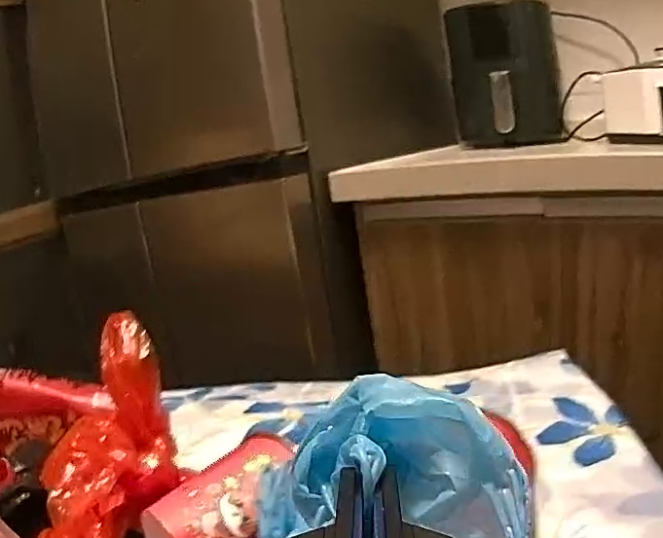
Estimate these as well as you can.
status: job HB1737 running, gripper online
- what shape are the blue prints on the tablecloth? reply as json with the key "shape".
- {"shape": "flower"}
- Ranking the point at pixel x=421, y=461 and the fridge at pixel x=199, y=43 by distance from the camera, which comes out farther?
- The fridge.
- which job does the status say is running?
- job HB1737
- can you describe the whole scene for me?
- it's a kitchen seen from a gripper's camera, with the jaws at a crumpled blue plastic bag on a table covered in a white cloth with blue flowers. a knotted red plastic bag and a pink cup-like item lie to the left of it. behind the table are a big dark fridge and a wood-fronted counter with appliances on it.
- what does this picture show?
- a gripper at a blue plastic bag on a table with a floral cloth and some red items, with a dark fridge and a kitchen counter behind.
